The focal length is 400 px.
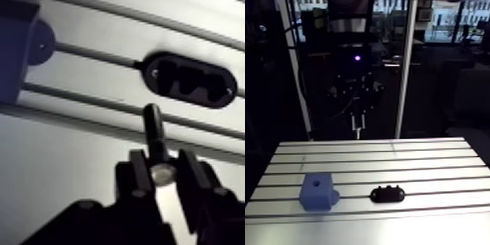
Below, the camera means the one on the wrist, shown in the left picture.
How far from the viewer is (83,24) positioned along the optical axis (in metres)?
0.38

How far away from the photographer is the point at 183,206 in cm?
16.2

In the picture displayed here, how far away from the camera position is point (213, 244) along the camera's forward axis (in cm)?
12.3

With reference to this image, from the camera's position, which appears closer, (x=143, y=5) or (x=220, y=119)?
(x=143, y=5)

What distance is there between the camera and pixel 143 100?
1.380 ft

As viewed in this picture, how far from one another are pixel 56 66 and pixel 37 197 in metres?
0.16

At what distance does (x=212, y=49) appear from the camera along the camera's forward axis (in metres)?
0.40

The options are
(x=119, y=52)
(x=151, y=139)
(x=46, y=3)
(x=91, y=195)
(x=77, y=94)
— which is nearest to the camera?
(x=151, y=139)

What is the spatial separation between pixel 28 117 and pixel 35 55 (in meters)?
0.07

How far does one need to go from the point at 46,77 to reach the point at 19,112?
0.05m

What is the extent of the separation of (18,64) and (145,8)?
13.7 centimetres

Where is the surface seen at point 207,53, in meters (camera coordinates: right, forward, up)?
(0.088, 0.401, 0.071)

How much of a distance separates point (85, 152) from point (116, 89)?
0.253 ft

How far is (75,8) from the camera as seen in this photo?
0.37 m

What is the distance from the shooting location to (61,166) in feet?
1.45

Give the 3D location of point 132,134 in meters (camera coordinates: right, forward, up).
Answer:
(0.011, 0.437, -0.013)

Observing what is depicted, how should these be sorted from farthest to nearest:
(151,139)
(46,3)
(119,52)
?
(119,52) → (46,3) → (151,139)

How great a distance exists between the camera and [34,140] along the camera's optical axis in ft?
1.39

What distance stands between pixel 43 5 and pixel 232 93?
211 mm

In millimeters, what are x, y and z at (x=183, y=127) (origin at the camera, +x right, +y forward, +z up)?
(68, 441, -5)

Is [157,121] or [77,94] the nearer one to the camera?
[157,121]

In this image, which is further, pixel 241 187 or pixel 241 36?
pixel 241 187

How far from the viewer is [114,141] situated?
0.43m
